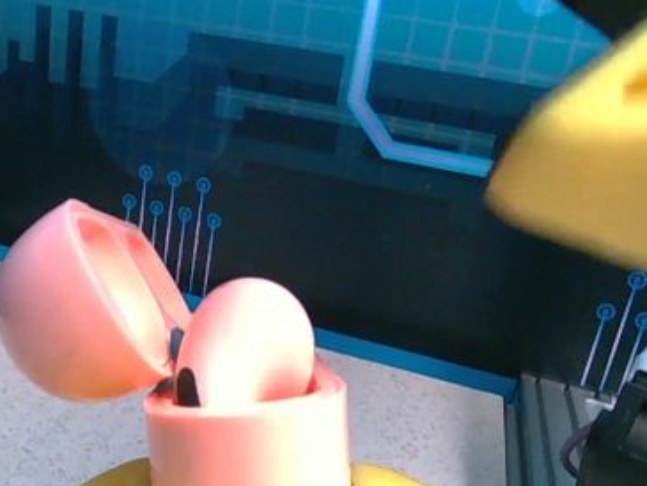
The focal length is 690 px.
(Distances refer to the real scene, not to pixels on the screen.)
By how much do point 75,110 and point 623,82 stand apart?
802 mm

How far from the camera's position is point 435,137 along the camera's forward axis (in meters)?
0.716

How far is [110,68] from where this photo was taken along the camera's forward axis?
2.535ft

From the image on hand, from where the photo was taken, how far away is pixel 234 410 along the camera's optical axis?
0.202 feet

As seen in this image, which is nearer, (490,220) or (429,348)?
(490,220)

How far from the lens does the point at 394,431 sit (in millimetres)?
599

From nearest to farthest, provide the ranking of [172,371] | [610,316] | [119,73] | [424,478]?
[172,371] < [424,478] < [610,316] < [119,73]

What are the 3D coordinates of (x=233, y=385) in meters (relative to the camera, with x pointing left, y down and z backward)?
(0.009, 0.014, -0.068)

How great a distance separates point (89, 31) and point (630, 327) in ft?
2.161

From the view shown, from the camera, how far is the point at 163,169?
2.590 ft

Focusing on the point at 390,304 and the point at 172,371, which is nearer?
the point at 172,371

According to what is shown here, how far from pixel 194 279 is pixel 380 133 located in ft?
0.916

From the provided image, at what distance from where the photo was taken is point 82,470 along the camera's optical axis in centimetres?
47.2

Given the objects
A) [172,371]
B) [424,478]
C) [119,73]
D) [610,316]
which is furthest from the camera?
[119,73]

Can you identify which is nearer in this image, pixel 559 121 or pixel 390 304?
pixel 559 121

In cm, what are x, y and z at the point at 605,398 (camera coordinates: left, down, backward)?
(-28.6, 15.9, -73.4)

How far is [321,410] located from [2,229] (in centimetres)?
90.0

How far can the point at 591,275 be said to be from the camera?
0.717 m

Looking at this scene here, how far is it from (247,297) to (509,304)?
0.698m

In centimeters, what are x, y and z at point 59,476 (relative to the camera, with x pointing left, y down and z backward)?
(18.4, 16.3, -46.1)

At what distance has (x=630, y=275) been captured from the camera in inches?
27.89

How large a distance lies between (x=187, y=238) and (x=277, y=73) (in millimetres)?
219

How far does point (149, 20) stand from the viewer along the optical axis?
2.452 feet
